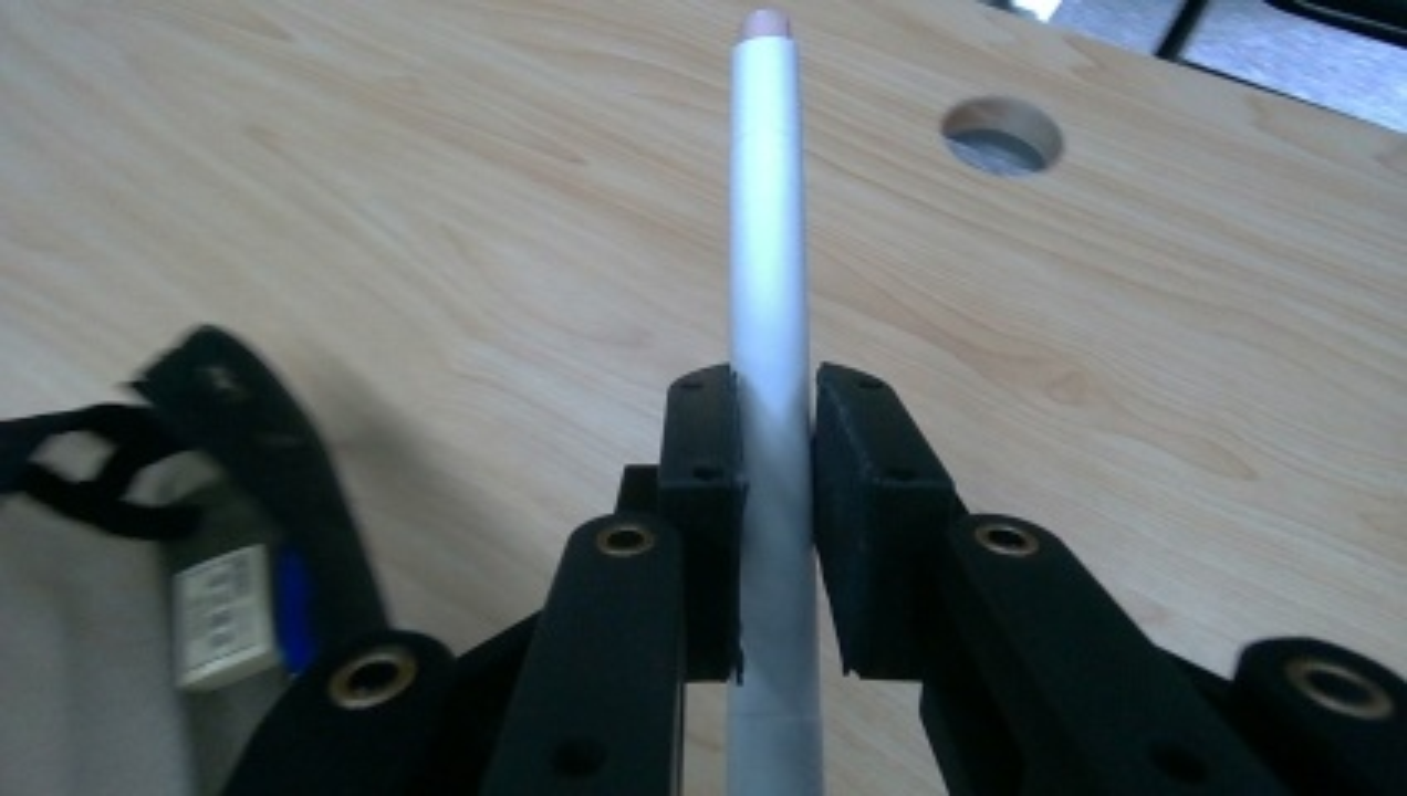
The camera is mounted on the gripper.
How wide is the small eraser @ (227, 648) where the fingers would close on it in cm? 2.5 centimetres
